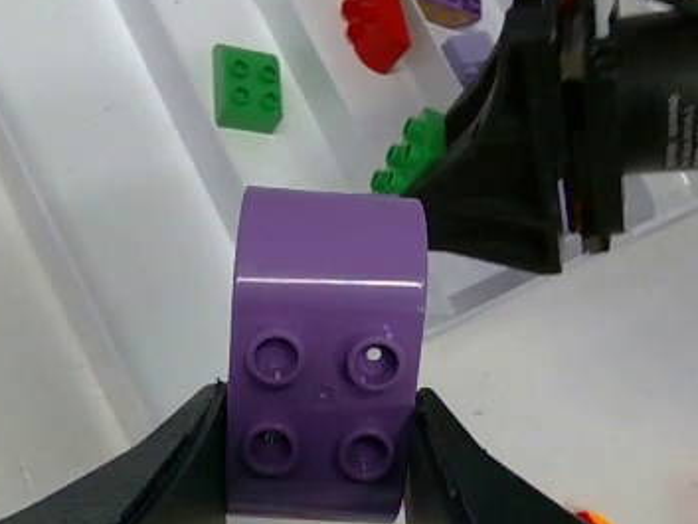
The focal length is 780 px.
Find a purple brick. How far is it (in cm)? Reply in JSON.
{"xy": [333, 263], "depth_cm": 12.6}
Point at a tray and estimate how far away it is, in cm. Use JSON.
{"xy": [78, 18], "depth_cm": 39.6}
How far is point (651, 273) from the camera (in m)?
0.532
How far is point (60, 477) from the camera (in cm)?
33.1
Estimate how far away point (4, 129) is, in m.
0.347
